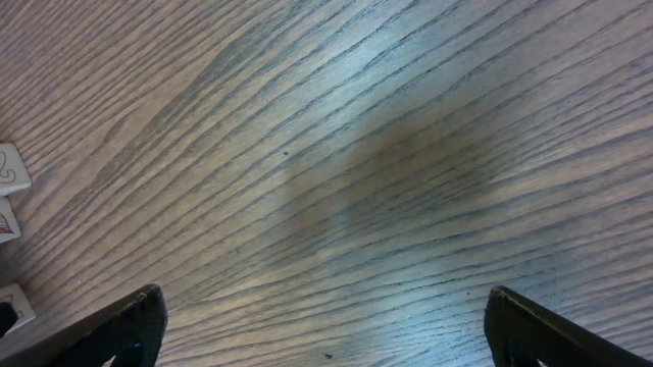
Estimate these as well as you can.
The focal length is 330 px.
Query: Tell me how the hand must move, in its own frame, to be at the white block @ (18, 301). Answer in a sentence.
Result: The gripper should go 225 millimeters left, 109 millimeters down and 110 millimeters forward.
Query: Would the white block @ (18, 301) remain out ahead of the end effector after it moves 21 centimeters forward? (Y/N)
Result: N
